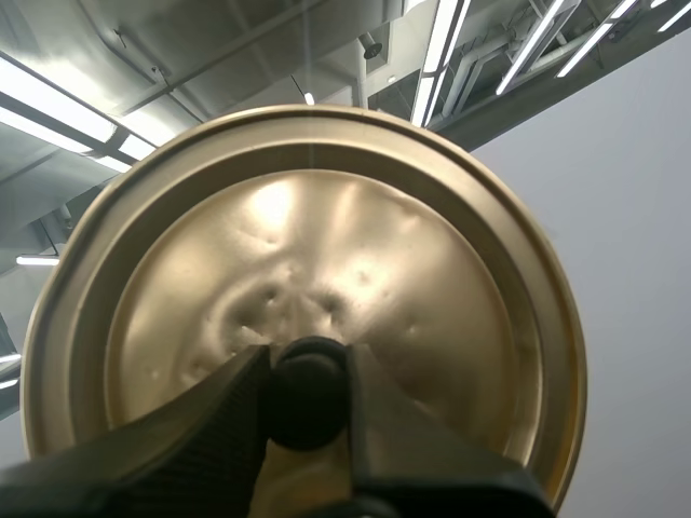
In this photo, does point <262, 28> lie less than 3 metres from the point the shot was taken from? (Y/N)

Y

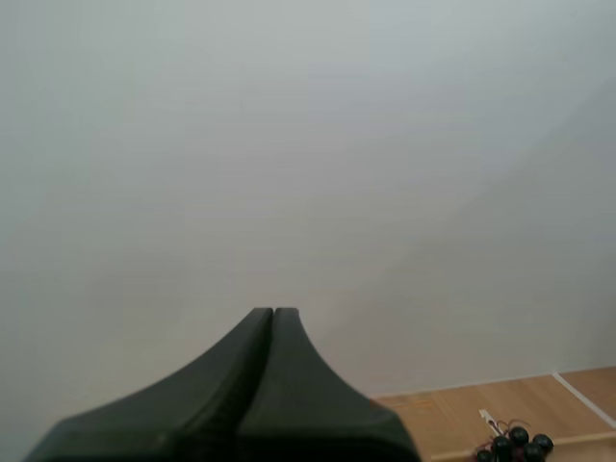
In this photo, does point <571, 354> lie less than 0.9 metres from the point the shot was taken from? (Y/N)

Y

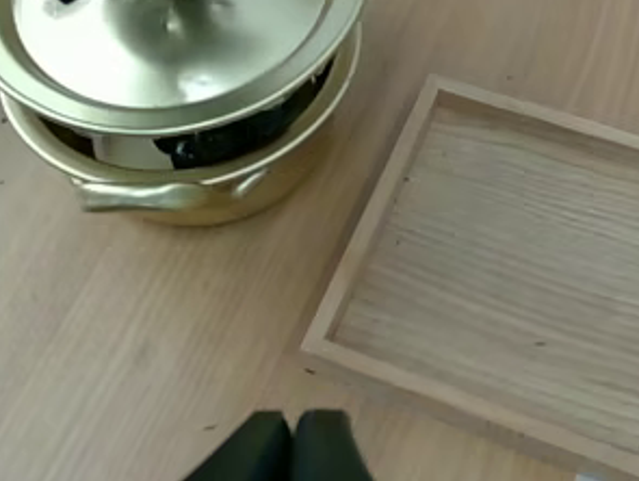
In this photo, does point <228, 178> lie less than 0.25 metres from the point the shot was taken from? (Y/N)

N

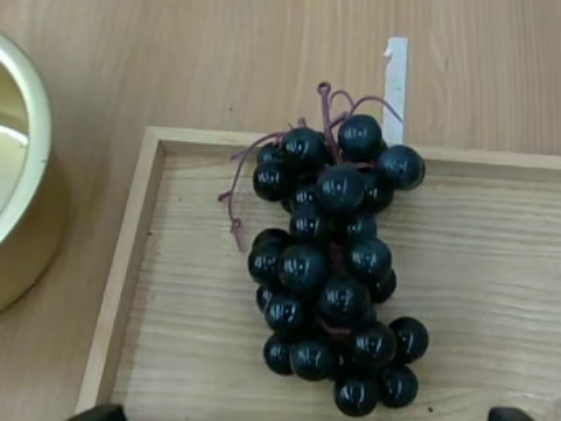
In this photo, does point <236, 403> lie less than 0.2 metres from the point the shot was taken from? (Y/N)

N

